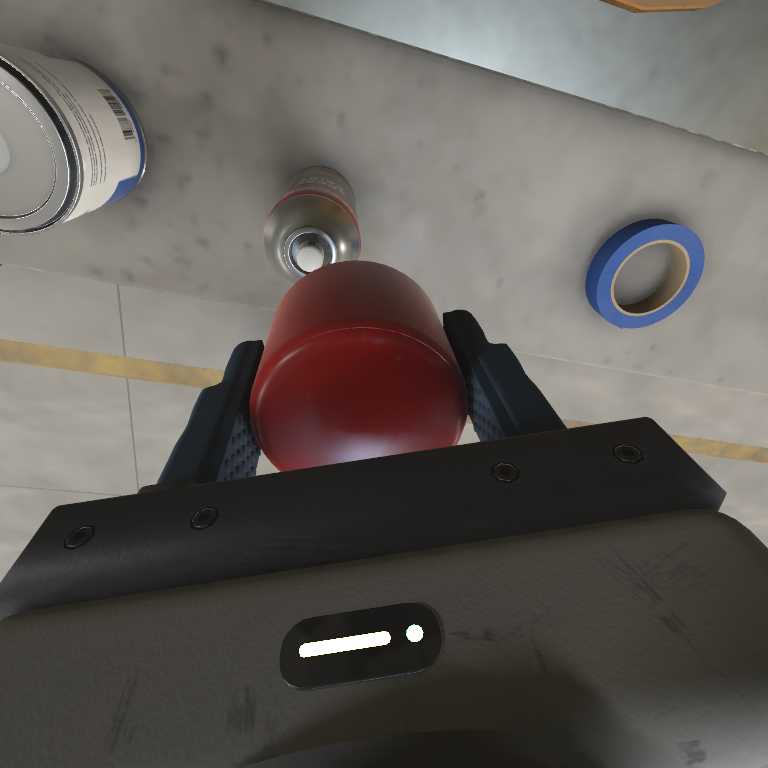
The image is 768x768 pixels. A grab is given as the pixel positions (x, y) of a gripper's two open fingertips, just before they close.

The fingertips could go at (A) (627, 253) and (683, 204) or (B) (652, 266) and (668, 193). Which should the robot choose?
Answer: B

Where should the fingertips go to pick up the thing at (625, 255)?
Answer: [[655, 252], [685, 214]]

